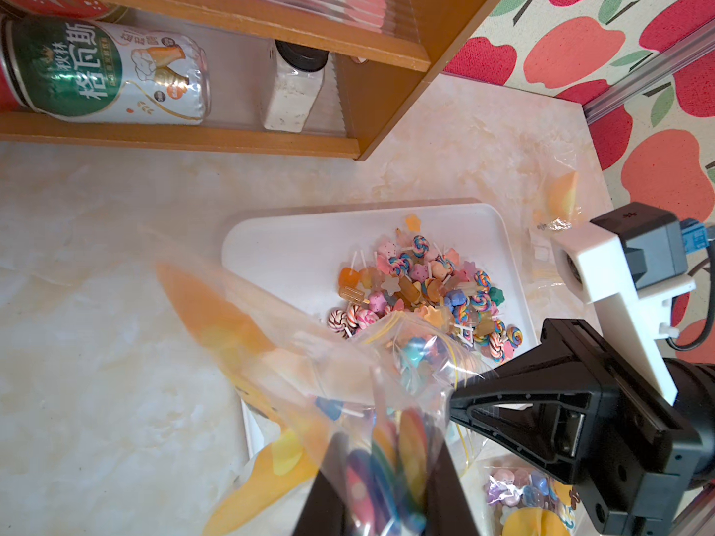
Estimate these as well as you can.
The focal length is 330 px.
**Give the depth of the point at (713, 161) relative to the camera. A rough figure will do.**
Approx. 0.55 m.

**Which of the point at (647, 396) and the point at (392, 195) is at the front, depth-wise?**
The point at (647, 396).

**Which is nearer to the camera, would you say: the point at (451, 414) or the point at (221, 262)?**
The point at (451, 414).

**Is the white tray at (294, 240) less than 0.16 m away from where the picture was taken? Yes or no?**
No.

**which one closer to camera, the point at (532, 192) or the point at (273, 237)?**
The point at (273, 237).

**Please give distance of the white tray at (294, 240) from the point at (647, 396). A rough figure will do.**
Approx. 0.29 m.

**Can you measure the point at (532, 192) to the point at (273, 237)? A rough figure will do.**
Approx. 0.43 m.

